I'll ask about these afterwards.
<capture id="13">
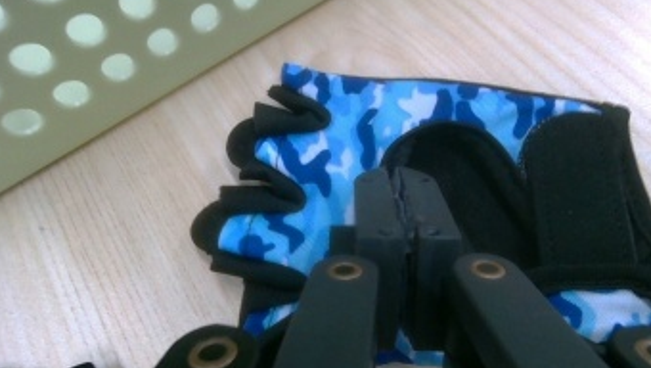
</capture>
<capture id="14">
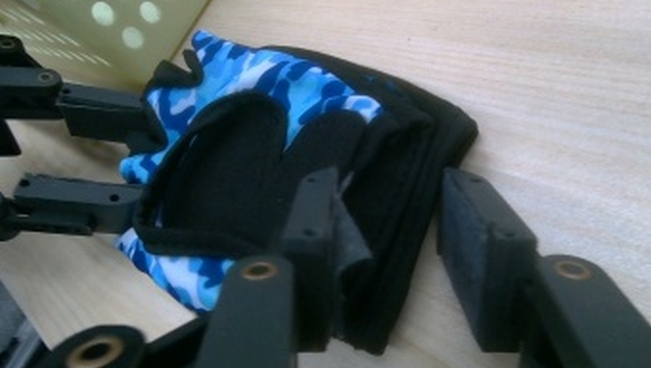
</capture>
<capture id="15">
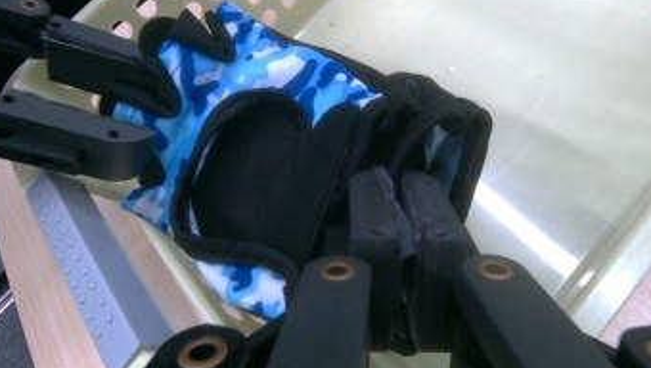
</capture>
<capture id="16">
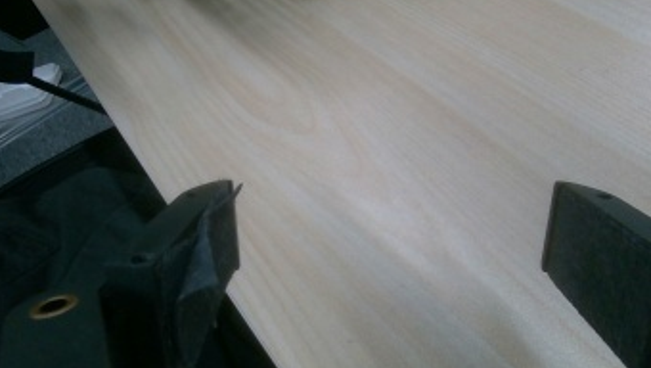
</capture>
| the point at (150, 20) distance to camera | 23.6 cm |
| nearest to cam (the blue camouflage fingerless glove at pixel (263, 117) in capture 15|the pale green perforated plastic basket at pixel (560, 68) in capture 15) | the blue camouflage fingerless glove |
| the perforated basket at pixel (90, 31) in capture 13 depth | 11.3 cm |
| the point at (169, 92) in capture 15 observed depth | 13.1 cm |
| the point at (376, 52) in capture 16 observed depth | 19.0 cm |
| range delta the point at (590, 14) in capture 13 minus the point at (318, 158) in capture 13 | 3.8 cm |
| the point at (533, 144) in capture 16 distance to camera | 15.1 cm |
